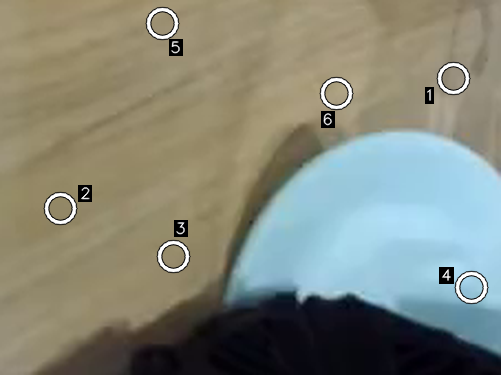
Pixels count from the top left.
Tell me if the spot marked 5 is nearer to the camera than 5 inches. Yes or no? No
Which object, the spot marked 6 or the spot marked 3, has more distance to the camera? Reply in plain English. The more distant is the spot marked 6.
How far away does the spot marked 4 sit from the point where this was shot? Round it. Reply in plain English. 9 inches, roughly.
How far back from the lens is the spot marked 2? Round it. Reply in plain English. Its depth is about 6 inches.
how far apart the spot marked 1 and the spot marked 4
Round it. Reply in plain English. Approximately 6 inches.
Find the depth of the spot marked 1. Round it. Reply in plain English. About 14 inches.
